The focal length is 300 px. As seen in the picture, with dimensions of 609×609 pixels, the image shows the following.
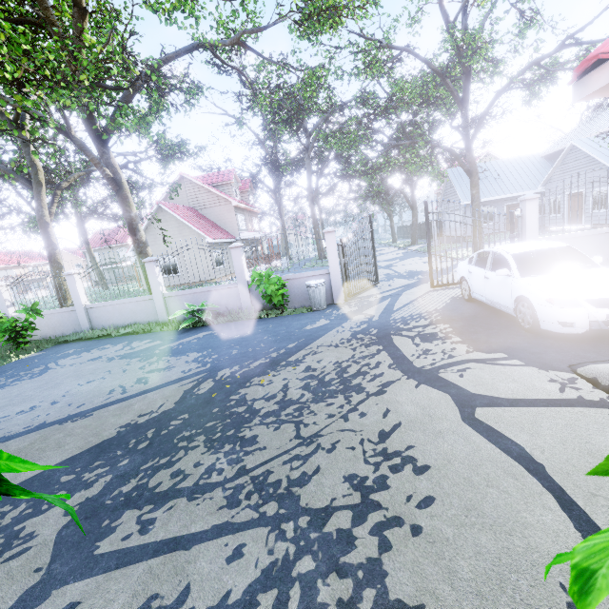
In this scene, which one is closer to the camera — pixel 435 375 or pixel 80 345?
pixel 435 375

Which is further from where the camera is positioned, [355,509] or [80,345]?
[80,345]

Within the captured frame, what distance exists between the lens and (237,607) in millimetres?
2016

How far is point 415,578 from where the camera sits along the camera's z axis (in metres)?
2.02

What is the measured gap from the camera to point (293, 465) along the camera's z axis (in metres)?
3.22

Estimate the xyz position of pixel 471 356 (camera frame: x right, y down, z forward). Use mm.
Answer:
(2770, 860, 5051)

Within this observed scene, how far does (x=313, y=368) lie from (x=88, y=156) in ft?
37.7

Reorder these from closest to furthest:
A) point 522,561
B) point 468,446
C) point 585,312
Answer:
point 522,561
point 468,446
point 585,312

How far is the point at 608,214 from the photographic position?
59.1 feet

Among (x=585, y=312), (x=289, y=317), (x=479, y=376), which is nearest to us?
(x=479, y=376)

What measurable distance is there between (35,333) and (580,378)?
16780mm

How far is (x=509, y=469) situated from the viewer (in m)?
2.74

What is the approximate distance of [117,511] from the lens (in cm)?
299

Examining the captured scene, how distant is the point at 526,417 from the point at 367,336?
3.64m

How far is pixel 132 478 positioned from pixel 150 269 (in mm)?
9085

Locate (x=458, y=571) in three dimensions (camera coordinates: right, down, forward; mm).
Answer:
(1018, 1769, 2018)

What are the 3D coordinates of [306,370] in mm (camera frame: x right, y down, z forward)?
(43, 1202, 5535)

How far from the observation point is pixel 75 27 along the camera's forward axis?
10.3 m

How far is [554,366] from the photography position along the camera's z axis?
4324 mm

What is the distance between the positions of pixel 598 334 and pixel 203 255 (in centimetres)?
2235

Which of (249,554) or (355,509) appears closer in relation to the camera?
(249,554)

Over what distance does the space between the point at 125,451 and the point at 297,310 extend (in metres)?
7.12

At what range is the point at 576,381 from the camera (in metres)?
3.90
